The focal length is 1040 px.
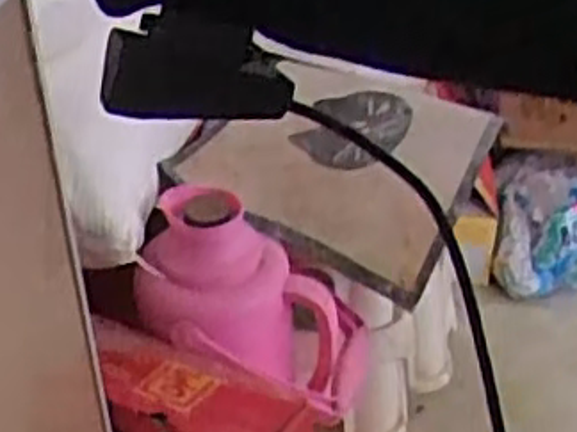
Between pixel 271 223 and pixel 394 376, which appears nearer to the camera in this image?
pixel 271 223

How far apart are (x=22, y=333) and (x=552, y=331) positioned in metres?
0.726

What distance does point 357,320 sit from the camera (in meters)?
1.030

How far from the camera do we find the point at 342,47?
401 millimetres

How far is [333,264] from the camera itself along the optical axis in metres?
0.987

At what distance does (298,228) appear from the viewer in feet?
3.249

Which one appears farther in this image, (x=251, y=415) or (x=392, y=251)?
(x=392, y=251)

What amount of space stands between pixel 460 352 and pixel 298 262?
0.309 metres

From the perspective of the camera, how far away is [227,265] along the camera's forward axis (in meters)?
0.919

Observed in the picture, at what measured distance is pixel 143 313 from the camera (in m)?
0.912

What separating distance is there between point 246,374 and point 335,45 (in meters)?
0.522

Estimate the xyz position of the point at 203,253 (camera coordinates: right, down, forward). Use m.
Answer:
(-0.074, 0.033, 0.908)

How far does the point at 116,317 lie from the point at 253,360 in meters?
0.132

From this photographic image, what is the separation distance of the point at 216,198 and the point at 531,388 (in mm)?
486

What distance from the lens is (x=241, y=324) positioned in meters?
0.933

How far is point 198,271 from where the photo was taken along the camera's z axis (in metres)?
0.906

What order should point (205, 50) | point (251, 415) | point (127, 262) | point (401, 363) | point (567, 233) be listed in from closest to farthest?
1. point (205, 50)
2. point (251, 415)
3. point (127, 262)
4. point (401, 363)
5. point (567, 233)

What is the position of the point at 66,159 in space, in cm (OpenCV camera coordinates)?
(-18.3, -4.7, 84.8)

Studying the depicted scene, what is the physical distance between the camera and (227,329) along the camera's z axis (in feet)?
3.025

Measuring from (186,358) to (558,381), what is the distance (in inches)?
21.06

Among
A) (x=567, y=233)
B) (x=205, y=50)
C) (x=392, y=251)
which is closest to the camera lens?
(x=205, y=50)

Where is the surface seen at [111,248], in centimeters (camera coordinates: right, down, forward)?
(-15.6, 2.8, 91.1)

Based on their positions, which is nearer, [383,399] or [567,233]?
[383,399]
